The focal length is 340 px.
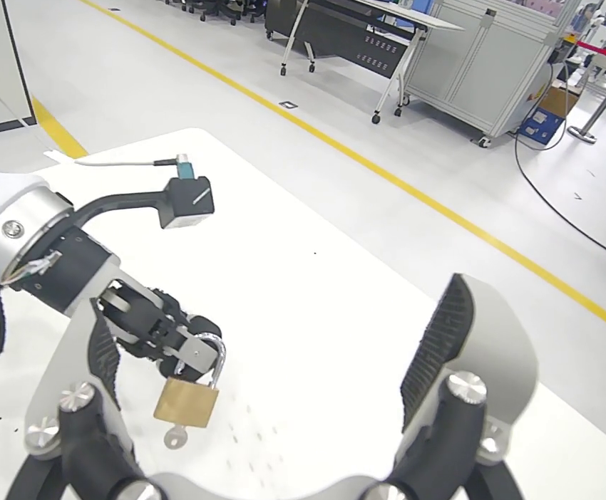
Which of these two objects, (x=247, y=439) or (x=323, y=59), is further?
(x=323, y=59)

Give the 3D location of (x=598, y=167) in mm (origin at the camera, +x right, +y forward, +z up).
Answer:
(2576, 3212, 723)

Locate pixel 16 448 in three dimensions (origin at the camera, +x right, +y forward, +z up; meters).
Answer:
(-0.270, 0.259, -0.188)

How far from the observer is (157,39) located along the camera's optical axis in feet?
10.741

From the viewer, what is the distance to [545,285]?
181.0 centimetres

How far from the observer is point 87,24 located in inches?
126.88

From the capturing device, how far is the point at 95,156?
22.05 inches

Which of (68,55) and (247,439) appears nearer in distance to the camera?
(247,439)

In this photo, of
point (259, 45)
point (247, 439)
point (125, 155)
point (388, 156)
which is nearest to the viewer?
point (247, 439)

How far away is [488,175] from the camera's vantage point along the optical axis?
2.559m

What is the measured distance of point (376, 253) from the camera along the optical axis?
168.6 centimetres

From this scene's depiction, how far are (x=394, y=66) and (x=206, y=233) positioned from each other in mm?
2748

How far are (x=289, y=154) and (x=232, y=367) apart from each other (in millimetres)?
1973

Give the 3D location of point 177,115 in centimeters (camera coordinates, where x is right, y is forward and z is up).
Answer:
(-83.5, 226.3, 92.4)

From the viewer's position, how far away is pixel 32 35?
2.803m

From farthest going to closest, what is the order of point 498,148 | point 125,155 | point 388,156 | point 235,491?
point 498,148
point 388,156
point 125,155
point 235,491

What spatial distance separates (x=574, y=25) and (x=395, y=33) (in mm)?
1263

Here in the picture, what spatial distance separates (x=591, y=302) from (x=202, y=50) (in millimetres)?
3561

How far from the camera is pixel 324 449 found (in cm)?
33.1

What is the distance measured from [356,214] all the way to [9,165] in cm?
185.5

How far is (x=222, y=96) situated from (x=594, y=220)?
2.750m

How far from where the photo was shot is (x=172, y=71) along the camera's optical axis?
275.9 cm
